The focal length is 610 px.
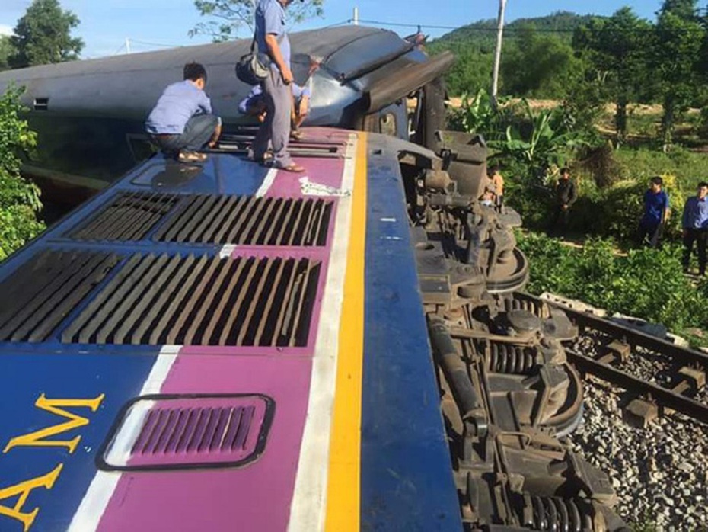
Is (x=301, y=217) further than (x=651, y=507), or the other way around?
(x=651, y=507)

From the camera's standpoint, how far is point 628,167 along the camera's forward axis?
16.2 metres

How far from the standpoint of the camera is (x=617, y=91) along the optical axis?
23.0 meters

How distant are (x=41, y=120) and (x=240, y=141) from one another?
4935mm

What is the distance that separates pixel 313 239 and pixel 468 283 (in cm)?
117

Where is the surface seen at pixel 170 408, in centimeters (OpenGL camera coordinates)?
(-52, -41, -176)

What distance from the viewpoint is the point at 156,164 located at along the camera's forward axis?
4.35m

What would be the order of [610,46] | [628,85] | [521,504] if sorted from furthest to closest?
[610,46] → [628,85] → [521,504]

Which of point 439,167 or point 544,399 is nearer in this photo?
point 544,399

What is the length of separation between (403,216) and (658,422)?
3.10 meters

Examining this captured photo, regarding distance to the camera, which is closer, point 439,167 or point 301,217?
point 301,217

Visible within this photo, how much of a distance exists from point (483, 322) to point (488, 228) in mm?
1148

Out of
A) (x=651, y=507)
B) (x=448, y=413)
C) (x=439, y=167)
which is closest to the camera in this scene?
(x=448, y=413)

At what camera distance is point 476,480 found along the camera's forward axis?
2.22m

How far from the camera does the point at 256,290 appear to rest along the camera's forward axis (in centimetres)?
255

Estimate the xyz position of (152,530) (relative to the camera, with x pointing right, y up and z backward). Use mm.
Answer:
(-438, -576, -1339)

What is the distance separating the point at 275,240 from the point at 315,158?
1681 mm

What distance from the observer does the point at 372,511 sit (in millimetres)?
1430

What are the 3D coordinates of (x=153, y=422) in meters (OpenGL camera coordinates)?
(-0.55, -0.43, -1.69)

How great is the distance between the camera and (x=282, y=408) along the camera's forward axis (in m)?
1.76

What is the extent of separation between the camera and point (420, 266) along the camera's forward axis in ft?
10.9

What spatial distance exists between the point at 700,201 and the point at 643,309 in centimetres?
319

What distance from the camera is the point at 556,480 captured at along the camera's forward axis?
257 centimetres
